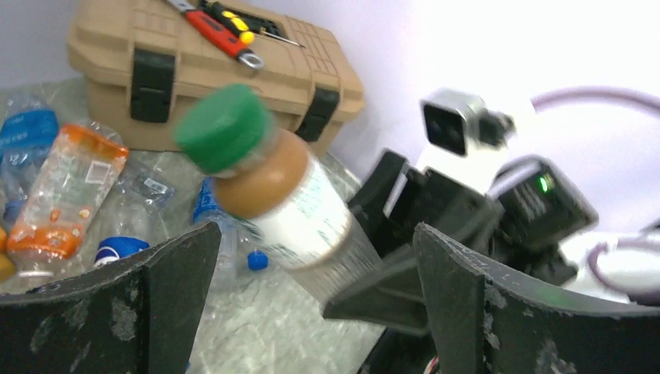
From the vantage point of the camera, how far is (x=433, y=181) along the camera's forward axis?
24.9 cm

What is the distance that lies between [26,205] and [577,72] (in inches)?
30.52

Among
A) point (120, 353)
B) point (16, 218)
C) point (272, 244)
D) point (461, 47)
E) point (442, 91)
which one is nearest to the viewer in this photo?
point (120, 353)

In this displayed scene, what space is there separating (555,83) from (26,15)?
0.83 m

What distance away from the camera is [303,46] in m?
0.59

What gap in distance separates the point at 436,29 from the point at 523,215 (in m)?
0.46

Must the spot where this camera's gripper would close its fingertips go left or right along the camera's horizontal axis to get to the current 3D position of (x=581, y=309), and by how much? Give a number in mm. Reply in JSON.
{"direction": "right", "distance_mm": 46}

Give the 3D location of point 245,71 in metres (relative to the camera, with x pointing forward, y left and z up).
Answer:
(0.496, 0.124, 0.174)

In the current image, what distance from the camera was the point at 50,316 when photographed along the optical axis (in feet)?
0.20

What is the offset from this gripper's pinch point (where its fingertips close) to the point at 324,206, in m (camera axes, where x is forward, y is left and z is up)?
(0.019, -0.004, 0.009)

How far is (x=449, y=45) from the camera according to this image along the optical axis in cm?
60.3

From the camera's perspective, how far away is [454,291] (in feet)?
0.33

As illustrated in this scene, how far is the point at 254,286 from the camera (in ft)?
1.65

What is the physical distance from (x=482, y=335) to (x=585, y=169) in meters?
0.62

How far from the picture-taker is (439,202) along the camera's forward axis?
0.24 meters

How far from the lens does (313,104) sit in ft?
1.82

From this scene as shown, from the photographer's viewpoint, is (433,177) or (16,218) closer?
(433,177)

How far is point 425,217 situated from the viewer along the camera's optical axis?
24.6 centimetres

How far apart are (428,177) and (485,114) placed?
0.06m

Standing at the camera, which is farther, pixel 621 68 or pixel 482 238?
pixel 621 68

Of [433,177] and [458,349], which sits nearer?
[458,349]

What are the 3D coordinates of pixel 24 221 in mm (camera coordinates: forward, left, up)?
(380, 349, -37)

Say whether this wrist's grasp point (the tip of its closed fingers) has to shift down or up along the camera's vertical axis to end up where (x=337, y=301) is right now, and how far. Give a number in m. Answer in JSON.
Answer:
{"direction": "down", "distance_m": 0.046}

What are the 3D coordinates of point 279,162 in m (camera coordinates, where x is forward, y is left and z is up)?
(0.147, 0.022, 0.012)

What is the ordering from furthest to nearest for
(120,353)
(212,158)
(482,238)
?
(482,238) > (212,158) > (120,353)

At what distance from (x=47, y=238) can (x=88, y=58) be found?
219 millimetres

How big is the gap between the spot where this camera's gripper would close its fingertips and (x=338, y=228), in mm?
30
